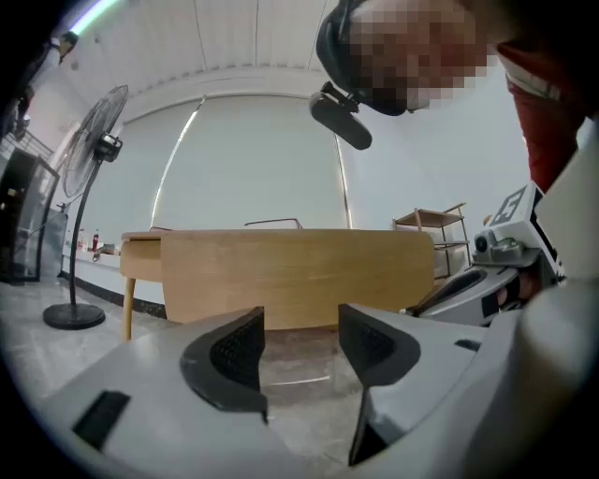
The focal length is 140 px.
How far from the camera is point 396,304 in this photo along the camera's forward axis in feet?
0.463

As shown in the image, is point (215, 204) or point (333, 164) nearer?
point (215, 204)

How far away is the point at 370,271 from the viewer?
0.467 feet

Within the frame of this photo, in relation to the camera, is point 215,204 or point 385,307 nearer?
point 385,307

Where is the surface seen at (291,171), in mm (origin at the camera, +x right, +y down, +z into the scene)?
(-103, -625, 1216)

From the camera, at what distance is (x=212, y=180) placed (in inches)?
41.97

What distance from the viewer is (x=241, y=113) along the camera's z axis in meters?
1.256

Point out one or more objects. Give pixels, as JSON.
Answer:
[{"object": "slim-legged coffee table", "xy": [138, 244]}]

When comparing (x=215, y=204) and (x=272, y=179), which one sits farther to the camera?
(x=272, y=179)

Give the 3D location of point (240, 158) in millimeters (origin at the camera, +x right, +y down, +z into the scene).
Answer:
(-586, -760, 1148)

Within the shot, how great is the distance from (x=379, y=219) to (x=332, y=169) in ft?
2.230

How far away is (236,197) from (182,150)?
0.912 m

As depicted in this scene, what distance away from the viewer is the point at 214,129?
1.159m

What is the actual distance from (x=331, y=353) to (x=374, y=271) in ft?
1.815

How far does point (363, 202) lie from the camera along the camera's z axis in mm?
1048

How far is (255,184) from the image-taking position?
1.131 meters

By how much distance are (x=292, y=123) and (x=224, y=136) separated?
77.0 centimetres

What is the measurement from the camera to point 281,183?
3.852 feet
